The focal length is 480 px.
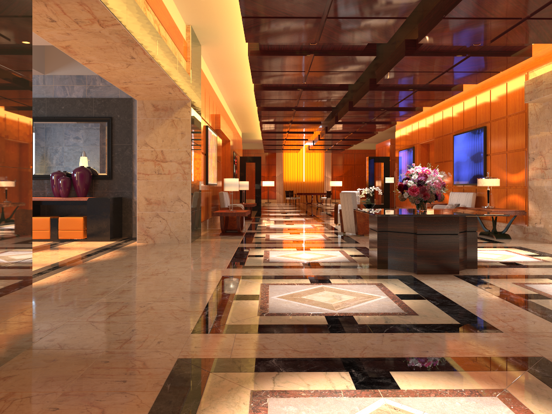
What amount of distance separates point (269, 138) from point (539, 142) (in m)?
13.4

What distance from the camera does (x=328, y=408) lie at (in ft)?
7.56

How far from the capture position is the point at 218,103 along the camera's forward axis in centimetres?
1473

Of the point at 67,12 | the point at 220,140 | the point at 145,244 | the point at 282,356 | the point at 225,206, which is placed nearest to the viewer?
the point at 282,356

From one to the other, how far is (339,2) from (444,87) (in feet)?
20.0

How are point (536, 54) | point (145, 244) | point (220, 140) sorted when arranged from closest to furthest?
point (145, 244) → point (536, 54) → point (220, 140)

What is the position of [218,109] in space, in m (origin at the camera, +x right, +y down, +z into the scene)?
(-1.74, -2.37, 14.35)

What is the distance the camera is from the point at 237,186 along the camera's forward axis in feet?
34.8

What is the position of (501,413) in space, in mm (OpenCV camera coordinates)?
(1060, 1064, 2250)

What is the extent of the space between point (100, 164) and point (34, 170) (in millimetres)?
1407

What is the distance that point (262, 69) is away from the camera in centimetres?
894

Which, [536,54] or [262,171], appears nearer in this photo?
[536,54]

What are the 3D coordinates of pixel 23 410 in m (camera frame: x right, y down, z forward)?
(-1.20, 1.06, 2.28)

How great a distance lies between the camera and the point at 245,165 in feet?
71.8

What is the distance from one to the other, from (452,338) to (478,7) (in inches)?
170

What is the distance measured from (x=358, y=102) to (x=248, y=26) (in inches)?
250

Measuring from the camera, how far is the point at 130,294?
15.7ft

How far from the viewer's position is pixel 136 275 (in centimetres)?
577

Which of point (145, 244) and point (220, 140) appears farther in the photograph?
point (220, 140)

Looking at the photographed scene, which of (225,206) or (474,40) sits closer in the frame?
(474,40)

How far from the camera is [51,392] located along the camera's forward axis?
2.49 meters

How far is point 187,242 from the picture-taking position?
30.0ft

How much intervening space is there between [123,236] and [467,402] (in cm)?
888
